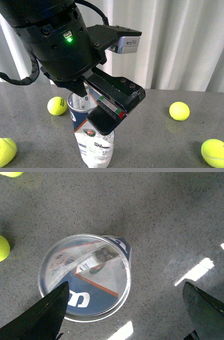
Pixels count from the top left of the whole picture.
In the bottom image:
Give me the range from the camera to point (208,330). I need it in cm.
8 cm
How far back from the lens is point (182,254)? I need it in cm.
31 cm
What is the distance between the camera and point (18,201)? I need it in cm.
32 cm
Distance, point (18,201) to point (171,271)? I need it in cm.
39 cm
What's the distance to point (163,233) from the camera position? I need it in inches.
12 in
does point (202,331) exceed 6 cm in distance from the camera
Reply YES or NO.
YES
